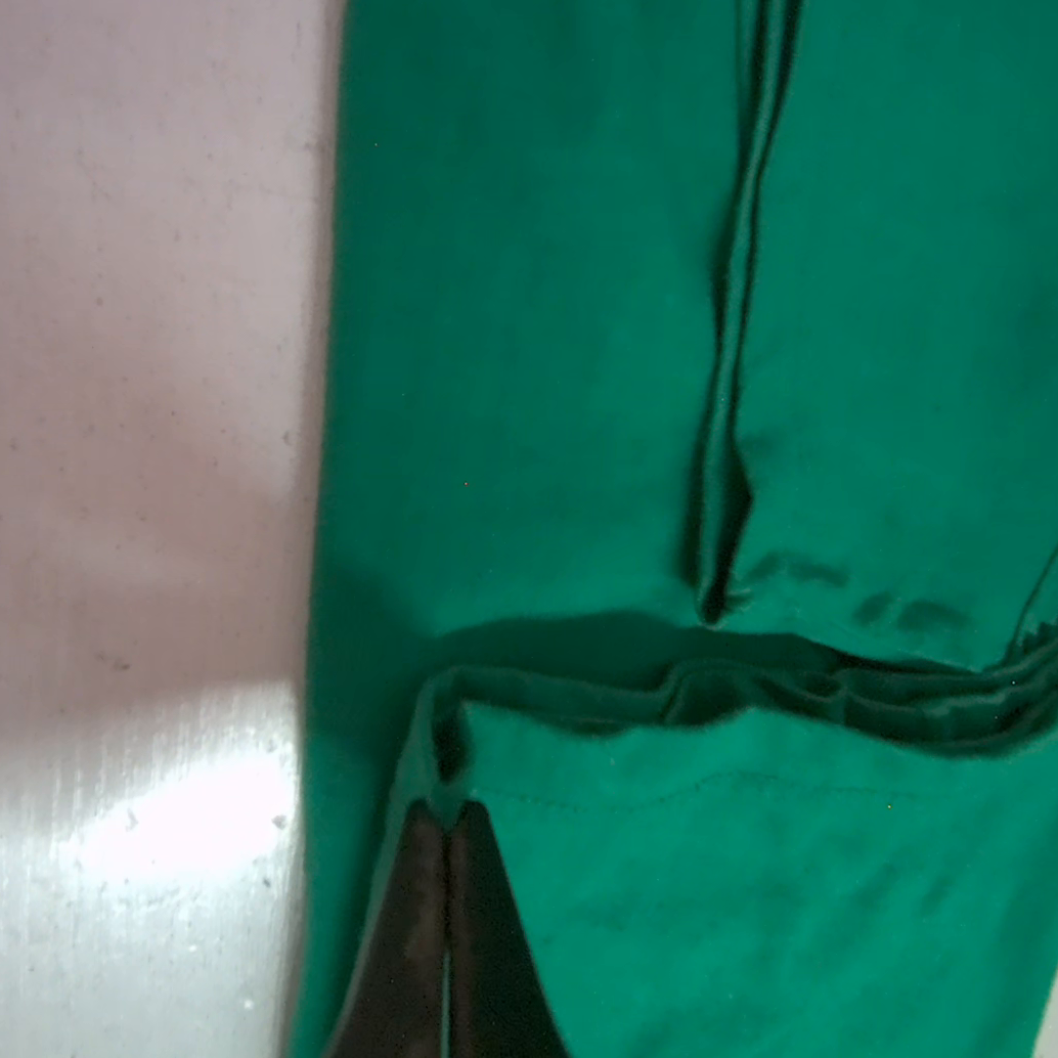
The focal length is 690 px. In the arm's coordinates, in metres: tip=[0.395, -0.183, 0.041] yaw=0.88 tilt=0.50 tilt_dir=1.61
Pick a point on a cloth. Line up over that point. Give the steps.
Cloth: at (806, 140)
Where the gripper would land: (376, 759)
Error right in the picture ≈ 0.075 m
Error up in the picture ≈ 0.097 m
Picture right, in the arm's axes = (cos(yaw), sin(yaw)) = (cos(0.88), sin(0.88)) = (0.637, 0.771)
Picture up, in the arm's axes = (-sin(yaw), cos(yaw)) = (-0.771, 0.637)
Move = error right × picture right + error up × picture up = 0.075 × (0.637, 0.771) + 0.097 × (-0.771, 0.637) = (-0.027, 0.120) m
New position = tip + move = (0.395, -0.183) + (-0.027, 0.120) = (0.368, -0.063) m
Length of the move = √((-0.027)² + 0.120²) = 0.123 m
Lined up before moving (within 0.02 m)? 0.123 ≥ 0.02, so no
